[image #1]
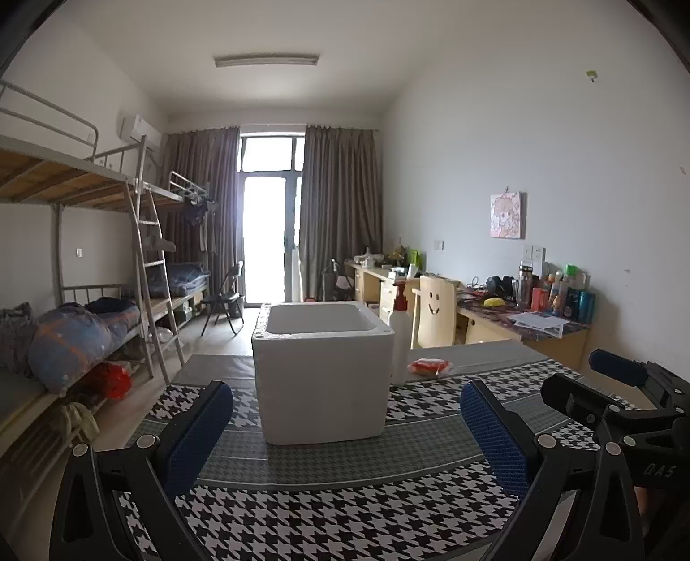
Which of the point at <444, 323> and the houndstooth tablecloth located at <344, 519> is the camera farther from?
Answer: point at <444, 323>
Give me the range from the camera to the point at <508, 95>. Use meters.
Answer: 1.30
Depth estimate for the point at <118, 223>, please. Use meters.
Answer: 2.39
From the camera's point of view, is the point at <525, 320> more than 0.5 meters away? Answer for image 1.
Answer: yes
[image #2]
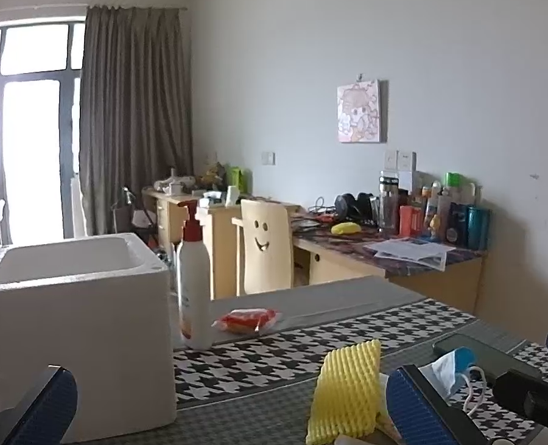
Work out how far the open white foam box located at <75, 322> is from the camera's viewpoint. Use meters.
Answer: 0.25
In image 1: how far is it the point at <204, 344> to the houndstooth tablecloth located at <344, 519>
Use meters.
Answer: 2.65
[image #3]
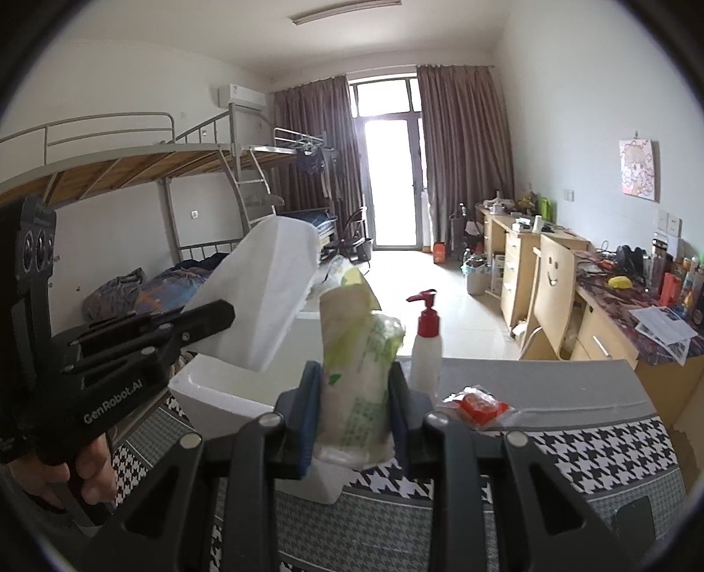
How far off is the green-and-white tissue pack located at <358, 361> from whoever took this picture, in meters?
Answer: 0.10
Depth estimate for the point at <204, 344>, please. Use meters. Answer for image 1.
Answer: 2.43
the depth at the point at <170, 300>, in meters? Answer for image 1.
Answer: 1.81
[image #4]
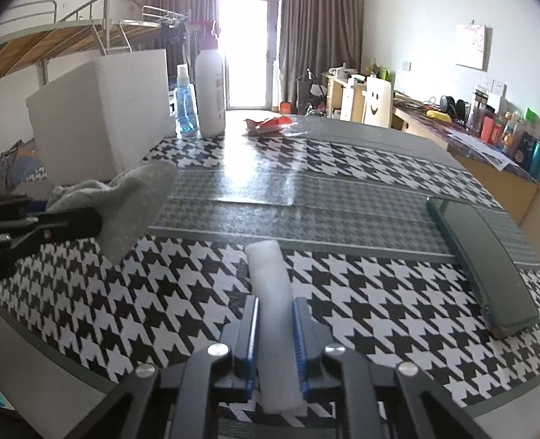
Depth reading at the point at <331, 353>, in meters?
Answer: 0.07
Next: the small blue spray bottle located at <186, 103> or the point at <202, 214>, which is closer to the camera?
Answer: point at <202, 214>
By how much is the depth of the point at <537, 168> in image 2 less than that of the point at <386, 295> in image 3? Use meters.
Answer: 1.50
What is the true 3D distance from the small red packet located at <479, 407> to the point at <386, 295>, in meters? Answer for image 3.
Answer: 2.21
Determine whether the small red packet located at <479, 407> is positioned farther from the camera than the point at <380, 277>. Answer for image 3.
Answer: no
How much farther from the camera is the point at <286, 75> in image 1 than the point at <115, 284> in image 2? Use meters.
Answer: 2.40
